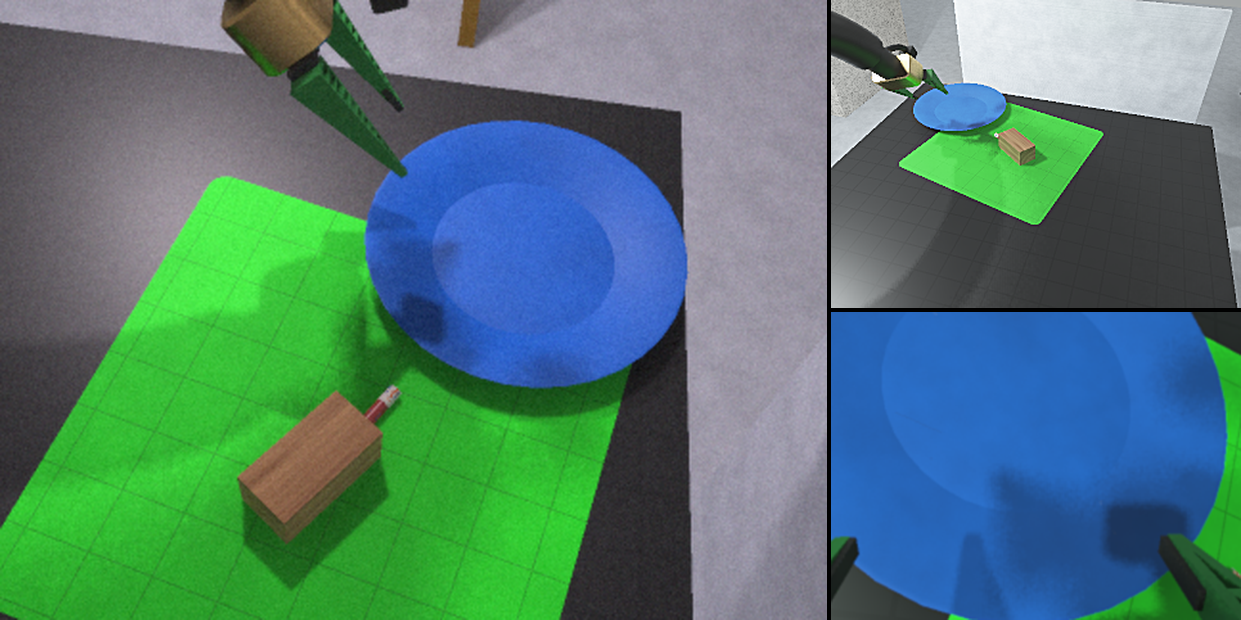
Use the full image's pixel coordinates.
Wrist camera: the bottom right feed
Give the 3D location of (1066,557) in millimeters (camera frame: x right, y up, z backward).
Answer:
(15, -47, -209)

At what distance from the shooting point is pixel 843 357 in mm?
204

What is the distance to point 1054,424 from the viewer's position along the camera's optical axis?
0.785 feet

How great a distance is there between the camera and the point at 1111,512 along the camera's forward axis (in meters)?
0.229

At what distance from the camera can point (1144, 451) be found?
250 millimetres

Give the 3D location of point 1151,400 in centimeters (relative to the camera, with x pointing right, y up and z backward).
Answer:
(7.2, 4.1, -26.2)

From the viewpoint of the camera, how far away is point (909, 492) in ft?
0.645

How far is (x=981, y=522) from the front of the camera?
0.206 meters

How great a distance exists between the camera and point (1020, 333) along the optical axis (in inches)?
9.85

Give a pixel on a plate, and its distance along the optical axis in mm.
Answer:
(992, 402), 230 mm

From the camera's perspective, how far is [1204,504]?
23.7 cm
